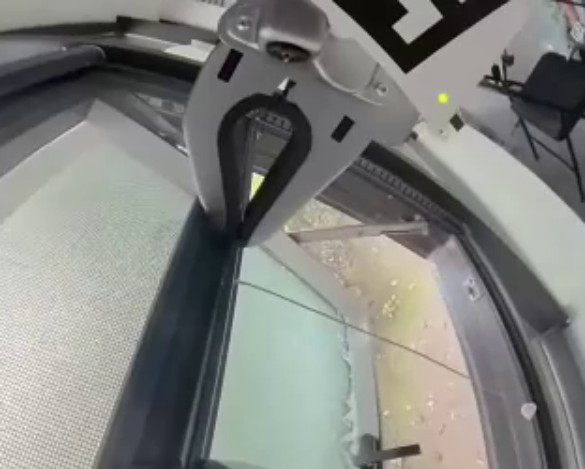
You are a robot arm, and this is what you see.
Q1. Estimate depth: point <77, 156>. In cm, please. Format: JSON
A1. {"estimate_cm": 38.0}

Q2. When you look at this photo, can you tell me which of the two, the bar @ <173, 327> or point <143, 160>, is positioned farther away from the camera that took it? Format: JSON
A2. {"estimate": "point <143, 160>"}

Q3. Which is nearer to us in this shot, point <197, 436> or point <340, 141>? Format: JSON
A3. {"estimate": "point <197, 436>"}

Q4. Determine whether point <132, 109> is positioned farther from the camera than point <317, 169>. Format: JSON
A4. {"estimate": true}

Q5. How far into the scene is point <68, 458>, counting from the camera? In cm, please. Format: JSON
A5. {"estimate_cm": 13.5}

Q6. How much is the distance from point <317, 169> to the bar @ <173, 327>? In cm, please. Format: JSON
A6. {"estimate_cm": 11.4}

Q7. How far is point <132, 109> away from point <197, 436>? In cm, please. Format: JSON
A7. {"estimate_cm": 54.9}

